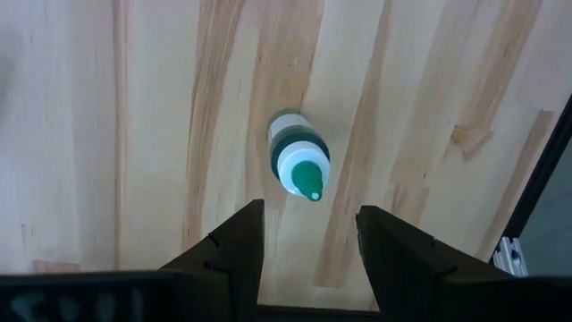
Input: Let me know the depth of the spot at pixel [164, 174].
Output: Approximately 0.240 metres
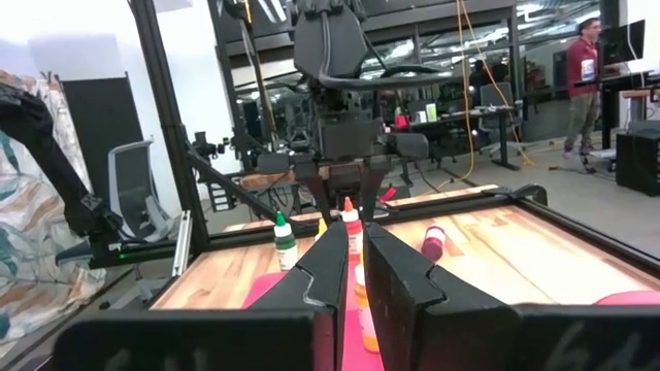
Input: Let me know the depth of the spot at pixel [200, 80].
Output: Approximately 3.572 metres
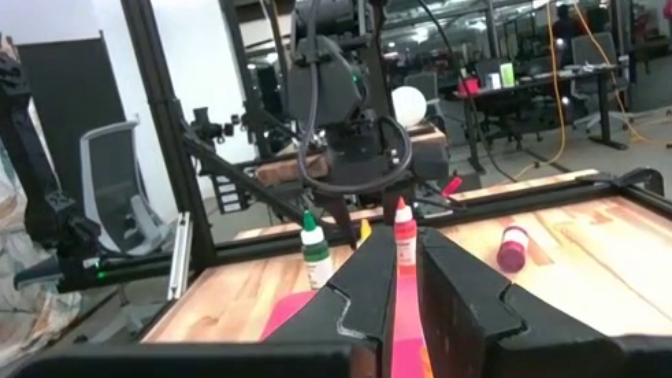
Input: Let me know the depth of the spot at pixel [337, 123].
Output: Approximately 0.379 metres
